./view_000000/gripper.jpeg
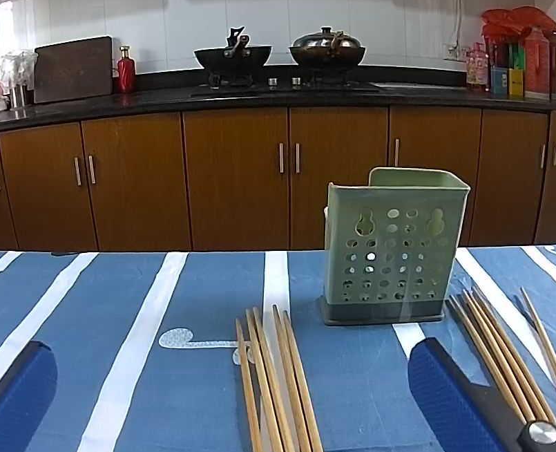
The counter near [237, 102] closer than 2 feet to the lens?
No

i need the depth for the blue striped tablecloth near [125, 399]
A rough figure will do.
1 foot

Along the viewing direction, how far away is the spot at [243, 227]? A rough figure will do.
5 feet

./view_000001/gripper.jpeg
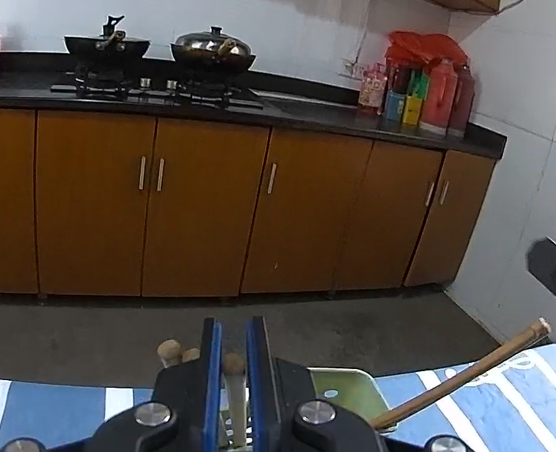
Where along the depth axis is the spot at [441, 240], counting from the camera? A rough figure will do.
6 feet

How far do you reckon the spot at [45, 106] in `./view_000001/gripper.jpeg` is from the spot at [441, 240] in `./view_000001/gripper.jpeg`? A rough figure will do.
6 feet

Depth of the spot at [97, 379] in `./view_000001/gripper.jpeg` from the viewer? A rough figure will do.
4 feet

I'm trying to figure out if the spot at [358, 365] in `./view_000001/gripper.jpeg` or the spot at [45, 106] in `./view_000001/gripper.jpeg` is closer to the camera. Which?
The spot at [45, 106] in `./view_000001/gripper.jpeg`

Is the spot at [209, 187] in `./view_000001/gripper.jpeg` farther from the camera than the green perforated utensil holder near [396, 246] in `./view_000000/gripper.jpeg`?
Yes

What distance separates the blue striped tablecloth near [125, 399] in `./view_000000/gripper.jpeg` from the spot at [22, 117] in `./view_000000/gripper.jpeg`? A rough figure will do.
5 feet

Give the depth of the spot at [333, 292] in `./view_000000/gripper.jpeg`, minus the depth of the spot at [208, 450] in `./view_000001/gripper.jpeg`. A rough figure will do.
1 foot

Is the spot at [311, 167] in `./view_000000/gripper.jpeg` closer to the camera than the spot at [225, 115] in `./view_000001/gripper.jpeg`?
No

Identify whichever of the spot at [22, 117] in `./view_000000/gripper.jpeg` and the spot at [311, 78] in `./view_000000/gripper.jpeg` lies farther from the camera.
The spot at [311, 78] in `./view_000000/gripper.jpeg`

